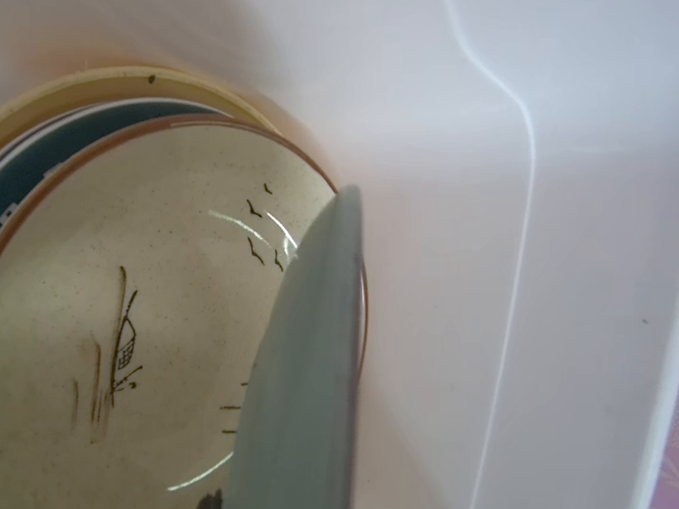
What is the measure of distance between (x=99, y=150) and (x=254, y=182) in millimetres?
64

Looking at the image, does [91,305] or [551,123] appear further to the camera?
[551,123]

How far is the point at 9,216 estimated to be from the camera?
0.10 meters

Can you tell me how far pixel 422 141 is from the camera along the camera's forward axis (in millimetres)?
188

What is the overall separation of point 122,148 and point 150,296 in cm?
5.6

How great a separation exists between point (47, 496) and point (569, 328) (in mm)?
199

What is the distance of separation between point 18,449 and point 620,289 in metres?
0.21

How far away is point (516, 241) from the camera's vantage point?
0.19 m

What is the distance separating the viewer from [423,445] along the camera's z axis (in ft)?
0.67

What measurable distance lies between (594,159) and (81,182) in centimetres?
17.3

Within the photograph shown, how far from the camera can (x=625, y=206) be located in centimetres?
16.8

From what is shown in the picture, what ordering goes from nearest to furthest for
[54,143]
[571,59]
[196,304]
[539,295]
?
[54,143]
[571,59]
[196,304]
[539,295]

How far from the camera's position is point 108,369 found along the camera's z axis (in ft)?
0.44

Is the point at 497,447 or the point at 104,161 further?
the point at 497,447

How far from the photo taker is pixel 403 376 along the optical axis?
213 millimetres

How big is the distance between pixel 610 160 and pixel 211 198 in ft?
0.46

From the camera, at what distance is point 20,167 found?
0.341 feet

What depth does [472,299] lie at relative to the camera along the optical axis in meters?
0.20

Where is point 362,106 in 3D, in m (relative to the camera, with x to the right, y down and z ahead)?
(0.007, -0.055, 0.175)

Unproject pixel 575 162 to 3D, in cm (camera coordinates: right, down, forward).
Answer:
(8.1, -3.0, 17.2)

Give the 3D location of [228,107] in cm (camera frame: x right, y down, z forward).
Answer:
(-4.4, -5.4, 15.7)

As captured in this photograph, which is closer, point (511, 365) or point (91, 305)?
point (91, 305)

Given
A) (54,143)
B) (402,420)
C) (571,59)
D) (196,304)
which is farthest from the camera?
(402,420)
